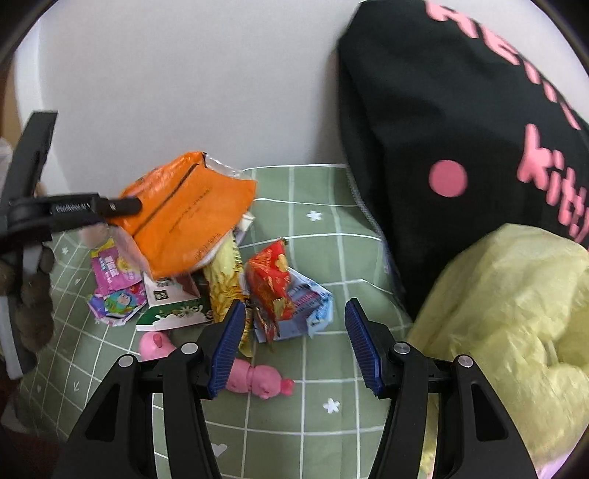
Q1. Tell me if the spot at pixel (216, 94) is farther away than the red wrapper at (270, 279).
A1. Yes.

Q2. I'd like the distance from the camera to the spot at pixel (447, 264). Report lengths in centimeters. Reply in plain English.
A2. In camera coordinates, the spot at pixel (447, 264) has a depth of 20.0 cm.

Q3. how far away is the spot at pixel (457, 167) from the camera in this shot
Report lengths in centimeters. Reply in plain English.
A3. The distance between the lens and the spot at pixel (457, 167) is 15.6 cm.

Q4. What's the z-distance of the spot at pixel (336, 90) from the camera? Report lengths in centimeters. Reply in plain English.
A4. The distance between the lens and the spot at pixel (336, 90) is 22.3 cm.

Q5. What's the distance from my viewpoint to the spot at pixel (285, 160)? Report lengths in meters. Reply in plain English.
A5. Relative to the camera, the spot at pixel (285, 160) sits at a depth of 0.295 m.

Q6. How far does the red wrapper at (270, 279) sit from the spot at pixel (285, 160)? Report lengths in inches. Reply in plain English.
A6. From the spot at pixel (285, 160) to the red wrapper at (270, 279) it is 7.7 in.

